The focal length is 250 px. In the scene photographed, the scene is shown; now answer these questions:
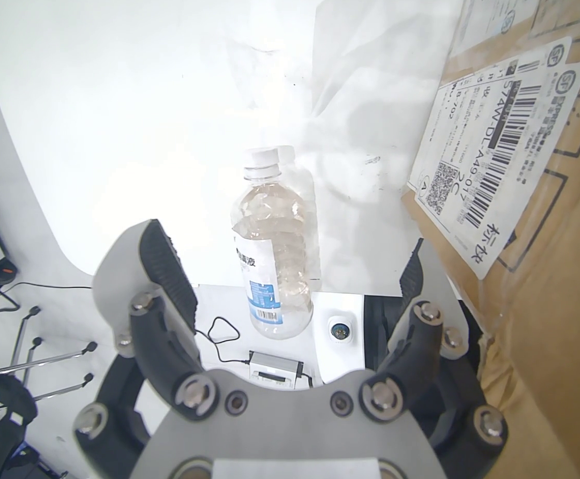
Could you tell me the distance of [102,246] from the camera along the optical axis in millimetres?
331

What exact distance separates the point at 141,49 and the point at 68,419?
3.262 metres

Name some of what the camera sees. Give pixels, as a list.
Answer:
- clear water bottle (274,243)

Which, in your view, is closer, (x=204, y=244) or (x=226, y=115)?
(x=226, y=115)

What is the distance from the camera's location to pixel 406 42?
0.555 ft

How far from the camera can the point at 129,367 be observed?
0.235 ft

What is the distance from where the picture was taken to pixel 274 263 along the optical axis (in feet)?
0.683

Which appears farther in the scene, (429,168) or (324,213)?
(324,213)

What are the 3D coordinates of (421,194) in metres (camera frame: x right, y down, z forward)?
(0.094, -0.032, 0.173)

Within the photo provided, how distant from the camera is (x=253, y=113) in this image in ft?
0.712

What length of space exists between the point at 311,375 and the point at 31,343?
196.5 centimetres

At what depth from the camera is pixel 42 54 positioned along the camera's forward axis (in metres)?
0.227

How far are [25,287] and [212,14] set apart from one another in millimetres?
2066

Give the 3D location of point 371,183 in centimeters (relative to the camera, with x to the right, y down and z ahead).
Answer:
(7.5, -5.1, 22.4)

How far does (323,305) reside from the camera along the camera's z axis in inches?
25.31

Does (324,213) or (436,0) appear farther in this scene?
(324,213)

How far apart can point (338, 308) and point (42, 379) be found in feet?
8.573

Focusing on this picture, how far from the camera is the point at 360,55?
18.0cm
